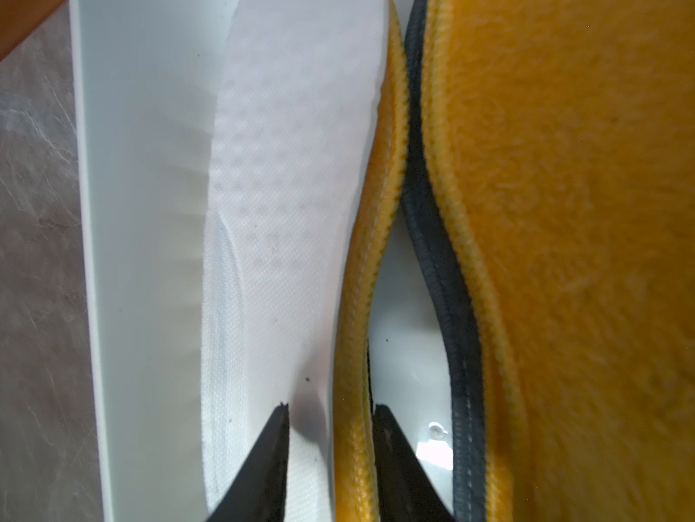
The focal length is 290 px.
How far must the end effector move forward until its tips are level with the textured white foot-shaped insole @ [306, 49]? 0.057 m
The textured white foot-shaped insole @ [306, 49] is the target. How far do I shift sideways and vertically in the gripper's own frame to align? 0.010 m left, 0.102 m up
